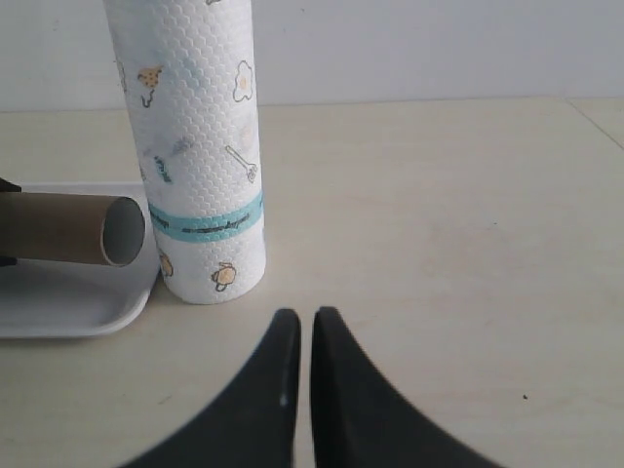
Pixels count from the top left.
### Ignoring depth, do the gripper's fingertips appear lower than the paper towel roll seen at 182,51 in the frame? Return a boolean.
True

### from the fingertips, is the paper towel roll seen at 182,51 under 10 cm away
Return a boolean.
False

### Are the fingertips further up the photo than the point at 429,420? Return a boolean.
True

